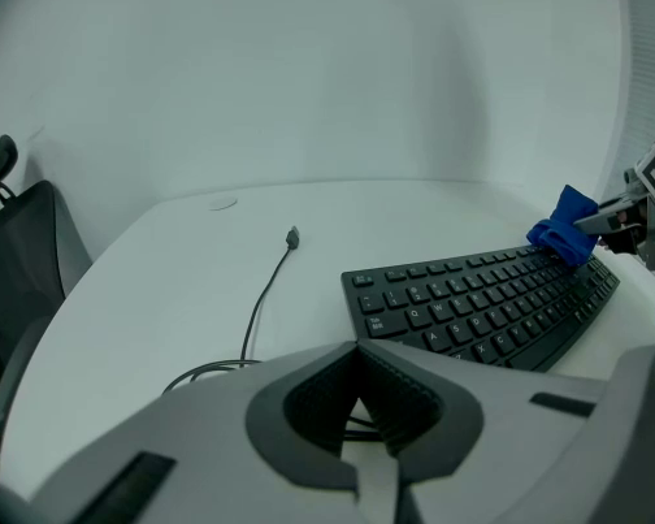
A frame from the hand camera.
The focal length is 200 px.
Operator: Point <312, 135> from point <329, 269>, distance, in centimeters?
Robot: 32.0
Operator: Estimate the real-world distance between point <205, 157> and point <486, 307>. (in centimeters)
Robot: 52.1
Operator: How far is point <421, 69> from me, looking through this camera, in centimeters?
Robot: 28.4
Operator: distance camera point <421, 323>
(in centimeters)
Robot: 12.5
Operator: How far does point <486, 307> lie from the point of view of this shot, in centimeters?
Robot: 12.3
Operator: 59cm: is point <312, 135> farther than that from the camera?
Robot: No.
